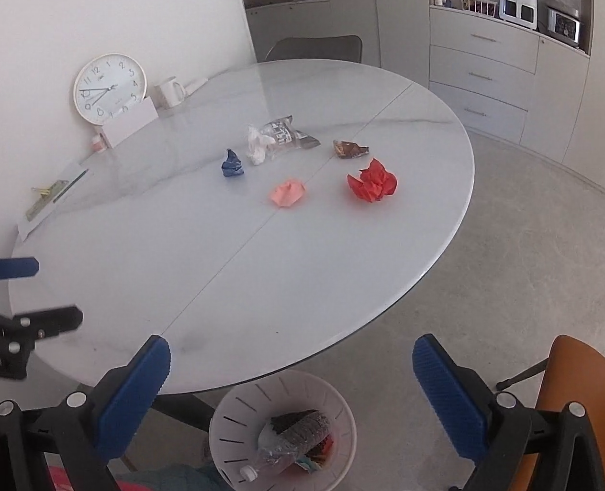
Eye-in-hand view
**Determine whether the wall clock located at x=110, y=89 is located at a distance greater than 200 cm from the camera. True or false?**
False

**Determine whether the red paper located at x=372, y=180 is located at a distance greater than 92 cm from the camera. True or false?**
False

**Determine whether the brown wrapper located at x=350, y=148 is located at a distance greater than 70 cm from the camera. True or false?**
False

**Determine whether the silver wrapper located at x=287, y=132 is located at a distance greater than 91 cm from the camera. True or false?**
False

